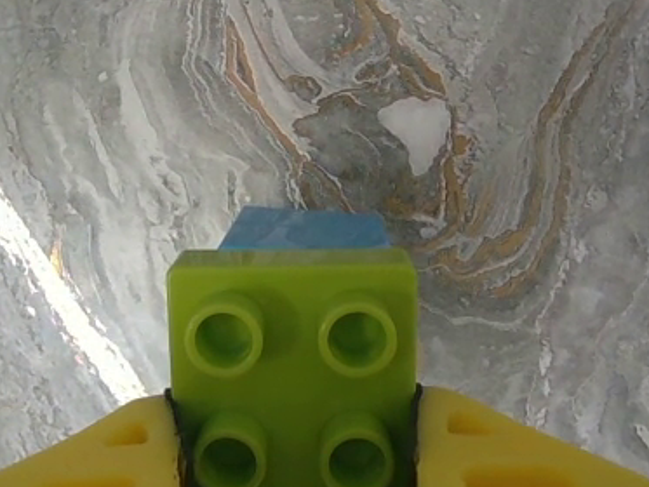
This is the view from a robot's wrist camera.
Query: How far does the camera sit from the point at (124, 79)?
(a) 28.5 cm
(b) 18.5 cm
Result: (b)
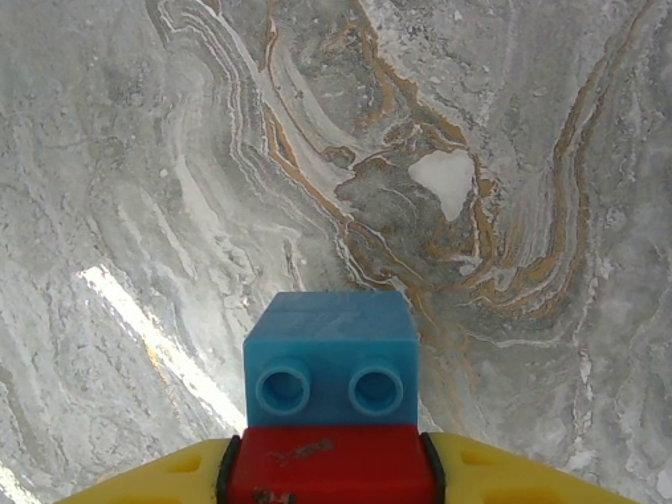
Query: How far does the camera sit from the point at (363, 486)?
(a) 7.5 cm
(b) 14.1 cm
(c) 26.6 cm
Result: (a)
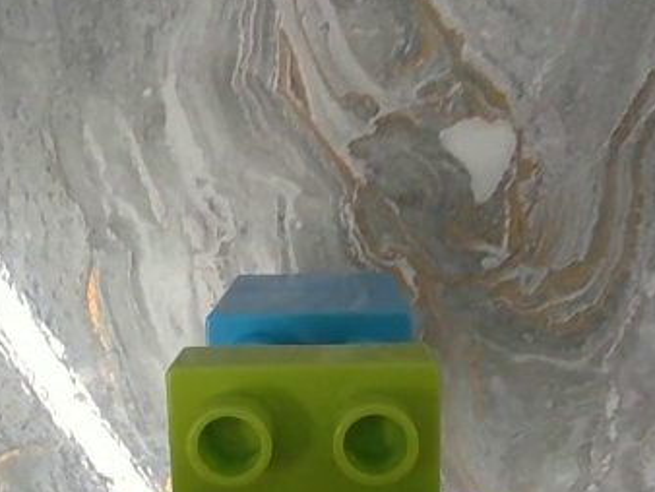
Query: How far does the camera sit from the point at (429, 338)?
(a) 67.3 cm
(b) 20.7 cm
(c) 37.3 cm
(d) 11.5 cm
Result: (b)
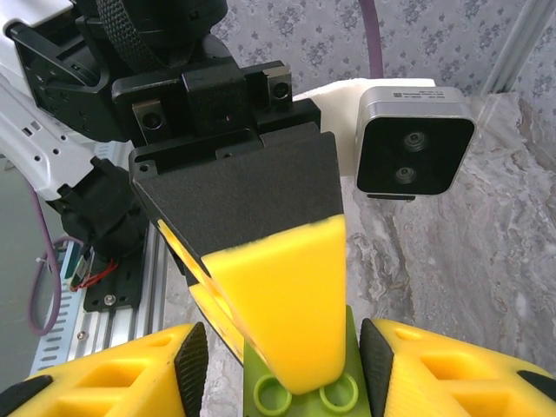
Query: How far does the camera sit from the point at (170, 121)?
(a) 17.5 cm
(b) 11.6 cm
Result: (b)
